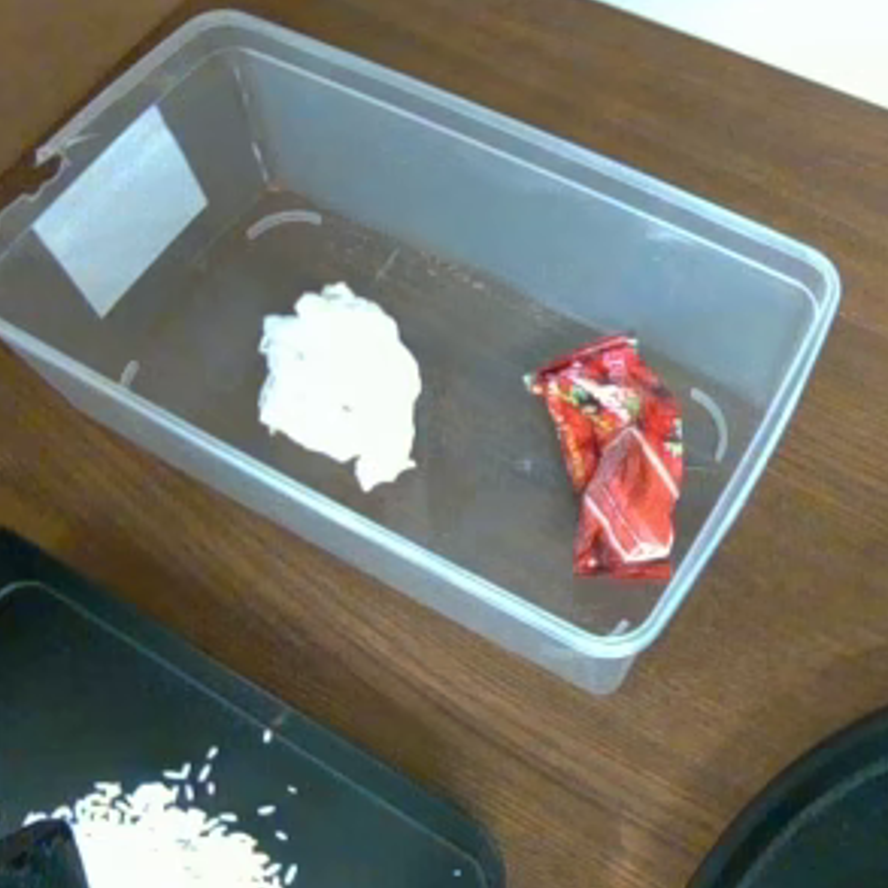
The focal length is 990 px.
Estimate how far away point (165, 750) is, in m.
0.391
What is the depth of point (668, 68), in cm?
56.8
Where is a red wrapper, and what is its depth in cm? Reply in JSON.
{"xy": [610, 401], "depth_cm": 42.8}
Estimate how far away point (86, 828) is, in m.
0.378
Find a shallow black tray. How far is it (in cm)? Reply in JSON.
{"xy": [4, 686], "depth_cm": 40.2}
